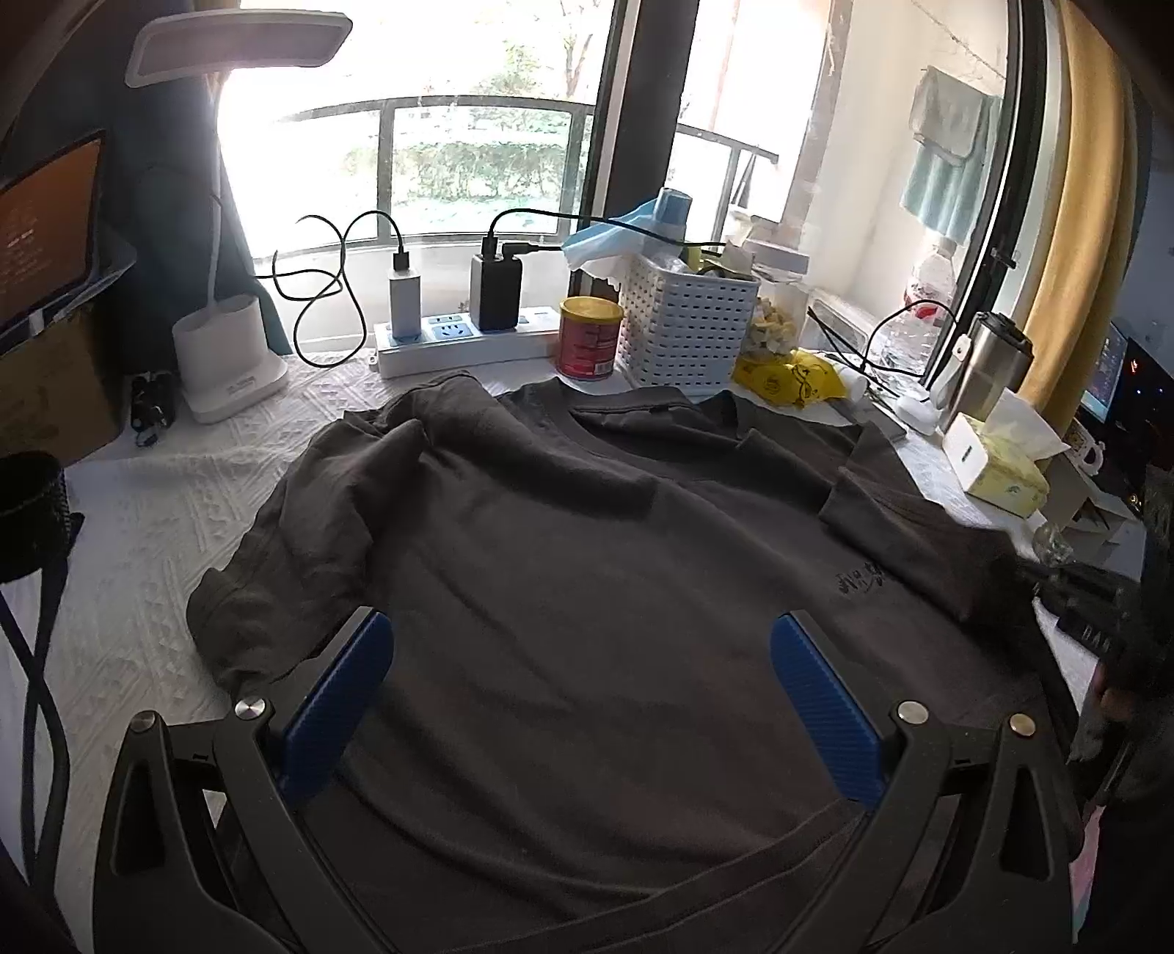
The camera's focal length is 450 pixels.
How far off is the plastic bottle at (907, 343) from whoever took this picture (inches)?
From the viewpoint of this photo, the plastic bottle at (907, 343) is 18 inches away.
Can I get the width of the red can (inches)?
Edge to edge, the red can spans 2 inches.
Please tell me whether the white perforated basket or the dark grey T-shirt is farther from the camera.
Of the two, the white perforated basket and the dark grey T-shirt, the farther is the white perforated basket.
